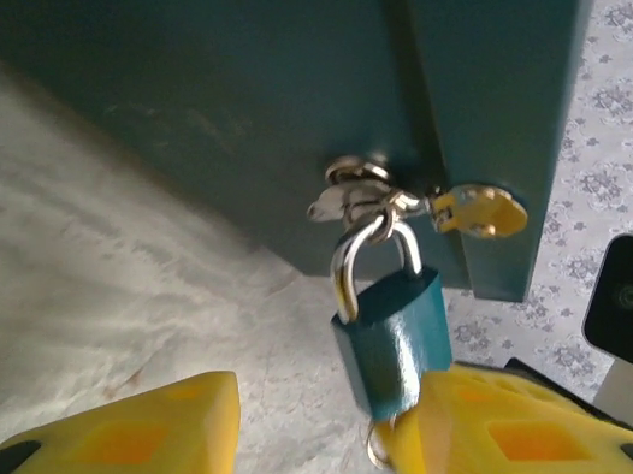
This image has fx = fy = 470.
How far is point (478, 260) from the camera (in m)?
0.117
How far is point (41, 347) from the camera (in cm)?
9.5
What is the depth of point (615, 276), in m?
0.161
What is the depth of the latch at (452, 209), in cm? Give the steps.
Physical size ≈ 3.6 cm
Edge pixels: (328, 187), (525, 223)
Size in the image = √((525 − 328)² + (223 − 187)²) = 200 px
Distance = focal length × physical size / size in the image = 470 × 3.6 / 200 = 8.5 cm
